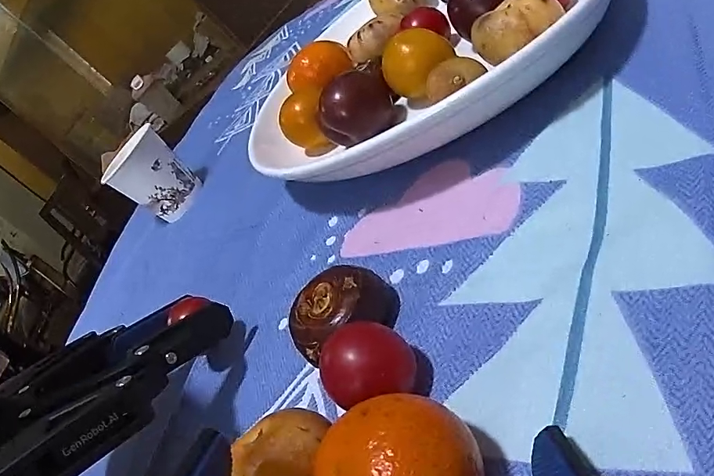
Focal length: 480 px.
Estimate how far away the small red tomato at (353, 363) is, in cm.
14.8
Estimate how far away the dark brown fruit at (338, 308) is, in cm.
18.2
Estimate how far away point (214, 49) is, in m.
1.298
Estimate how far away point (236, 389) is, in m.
0.223
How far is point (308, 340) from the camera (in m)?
0.177
